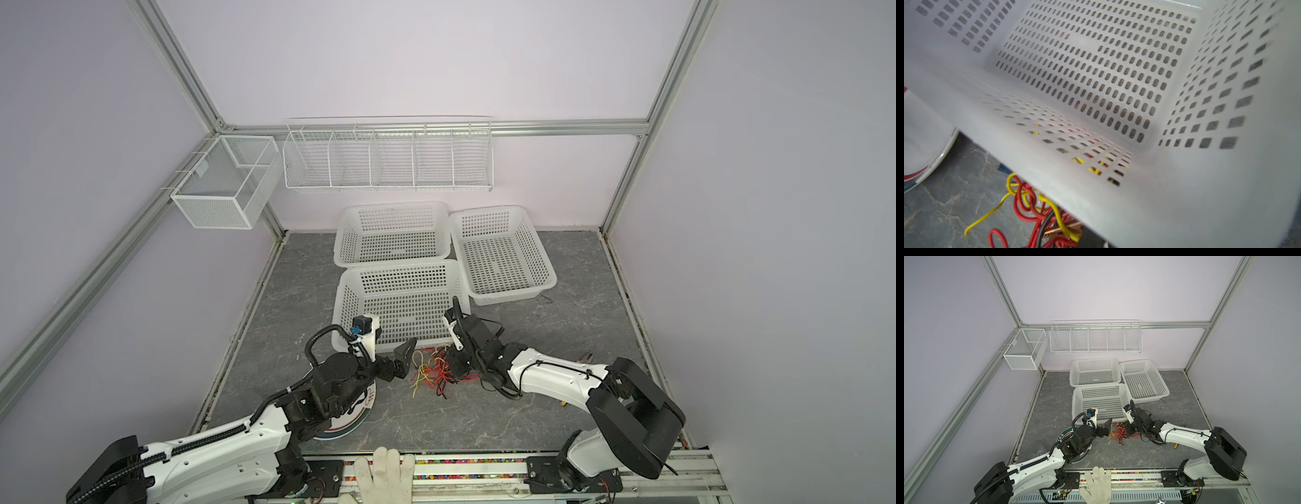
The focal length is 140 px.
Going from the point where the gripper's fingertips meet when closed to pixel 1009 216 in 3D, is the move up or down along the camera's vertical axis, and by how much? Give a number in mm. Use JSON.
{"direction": "down", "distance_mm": 55}

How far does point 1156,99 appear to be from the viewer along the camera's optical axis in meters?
0.16

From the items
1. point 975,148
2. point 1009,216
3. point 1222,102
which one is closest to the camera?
point 1222,102

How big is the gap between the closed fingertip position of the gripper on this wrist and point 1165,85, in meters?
0.13

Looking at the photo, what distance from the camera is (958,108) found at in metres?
0.07

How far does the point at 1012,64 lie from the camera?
0.21m

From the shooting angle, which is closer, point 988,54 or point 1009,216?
point 1009,216

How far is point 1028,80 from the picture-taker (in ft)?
0.66

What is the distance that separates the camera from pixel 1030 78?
0.20 m

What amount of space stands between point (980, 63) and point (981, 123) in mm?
205

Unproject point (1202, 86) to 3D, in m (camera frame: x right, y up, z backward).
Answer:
(0.077, 0.024, -0.109)

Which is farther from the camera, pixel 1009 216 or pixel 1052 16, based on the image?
pixel 1052 16

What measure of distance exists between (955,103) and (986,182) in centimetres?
14.9

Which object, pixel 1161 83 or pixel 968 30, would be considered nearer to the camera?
pixel 1161 83

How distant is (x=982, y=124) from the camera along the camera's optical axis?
0.07 meters

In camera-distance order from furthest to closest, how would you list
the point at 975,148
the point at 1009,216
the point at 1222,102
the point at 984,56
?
the point at 984,56
the point at 975,148
the point at 1009,216
the point at 1222,102

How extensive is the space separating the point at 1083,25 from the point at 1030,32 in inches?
3.41

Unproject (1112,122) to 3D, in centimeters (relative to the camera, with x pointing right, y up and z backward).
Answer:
(1.0, -0.4, -16.4)

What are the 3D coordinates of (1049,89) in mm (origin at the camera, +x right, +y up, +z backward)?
(-76, 38, -193)

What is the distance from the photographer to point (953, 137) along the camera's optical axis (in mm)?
174

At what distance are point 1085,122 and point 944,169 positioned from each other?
0.21 meters

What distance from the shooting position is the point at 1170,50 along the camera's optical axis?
6.91 inches

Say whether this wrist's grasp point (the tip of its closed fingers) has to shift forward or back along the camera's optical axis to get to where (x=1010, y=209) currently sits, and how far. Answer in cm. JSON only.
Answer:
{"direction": "forward", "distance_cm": 6.8}

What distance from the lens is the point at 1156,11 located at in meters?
0.19

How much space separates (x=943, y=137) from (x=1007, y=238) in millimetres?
161

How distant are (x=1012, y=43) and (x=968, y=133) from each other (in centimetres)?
21.0

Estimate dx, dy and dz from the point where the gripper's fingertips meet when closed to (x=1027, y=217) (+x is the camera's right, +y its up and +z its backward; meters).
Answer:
(-0.081, -0.047, -0.053)
